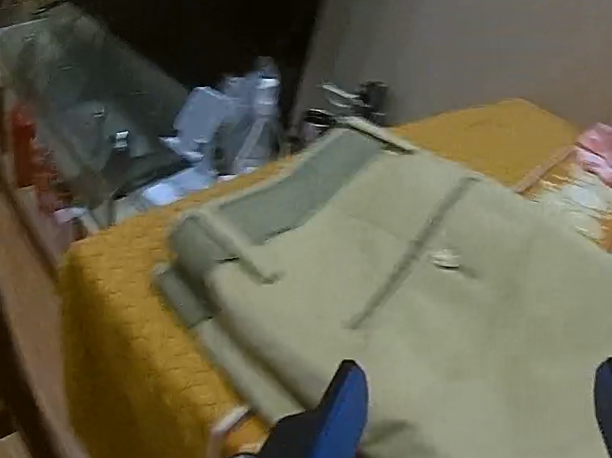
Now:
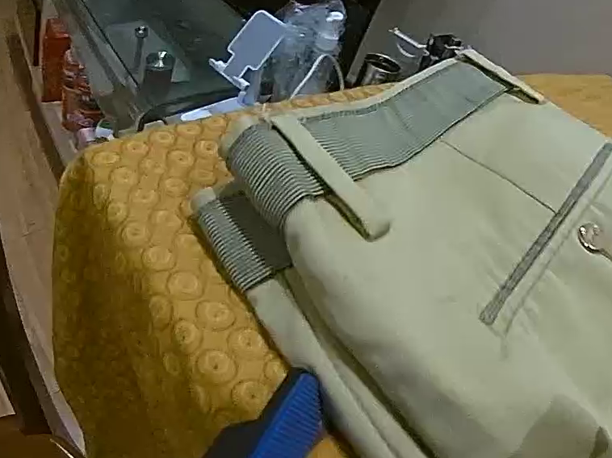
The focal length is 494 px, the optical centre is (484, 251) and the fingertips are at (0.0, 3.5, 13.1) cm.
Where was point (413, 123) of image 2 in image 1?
[304, 192]
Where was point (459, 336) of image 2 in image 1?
[334, 343]
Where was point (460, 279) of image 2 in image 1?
[336, 302]
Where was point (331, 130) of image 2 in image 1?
[241, 209]
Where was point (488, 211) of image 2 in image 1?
[359, 250]
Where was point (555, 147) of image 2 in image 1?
[418, 191]
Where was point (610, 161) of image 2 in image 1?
[467, 193]
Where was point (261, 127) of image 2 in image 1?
[189, 219]
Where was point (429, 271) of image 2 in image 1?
[313, 300]
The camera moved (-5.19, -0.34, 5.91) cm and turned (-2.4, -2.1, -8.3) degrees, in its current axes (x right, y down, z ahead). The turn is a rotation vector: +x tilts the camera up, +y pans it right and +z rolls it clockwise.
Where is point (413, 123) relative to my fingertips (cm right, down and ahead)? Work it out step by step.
Match in image 1: (304, 192)
Lens distortion: too large to triangulate
Estimated depth ≈ 19.2 cm
Right of the camera = (x - centre x) * depth / focal length = (413 - 484) * 19.2 / 494 = -2.8 cm
Down from the camera = (y - centre y) * depth / focal length = (123 - 251) * 19.2 / 494 = -5.0 cm
From the fingertips = (right, down, depth) - fingertips = (-2.8, -5.0, 19.2) - (0.0, 3.5, 13.1) = (-2.8, -8.5, 6.1) cm
Between the fingers? no
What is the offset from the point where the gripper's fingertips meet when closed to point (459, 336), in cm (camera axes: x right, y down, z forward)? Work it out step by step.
Match in image 1: (334, 343)
Lens distortion: too large to triangulate
Estimated depth ≈ 13.0 cm
Right of the camera = (x - centre x) * depth / focal length = (459 - 484) * 13.0 / 494 = -0.7 cm
Down from the camera = (y - centre y) * depth / focal length = (336 - 251) * 13.0 / 494 = 2.2 cm
From the fingertips = (right, down, depth) - fingertips = (-0.7, 2.2, 13.0) - (0.0, 3.5, 13.1) = (-0.7, -1.3, -0.1) cm
Between the fingers? maybe
